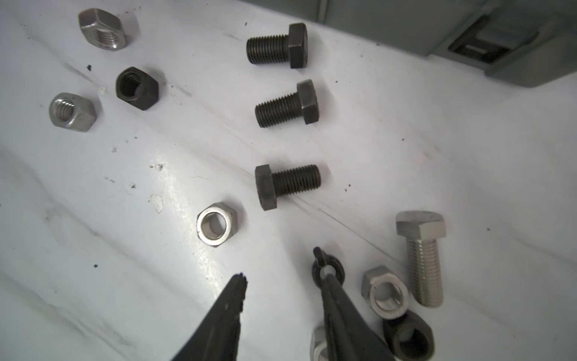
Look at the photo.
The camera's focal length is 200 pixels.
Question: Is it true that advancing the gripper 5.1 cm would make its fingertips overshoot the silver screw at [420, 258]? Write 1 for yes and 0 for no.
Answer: 1

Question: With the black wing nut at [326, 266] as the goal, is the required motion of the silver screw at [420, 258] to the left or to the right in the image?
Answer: left

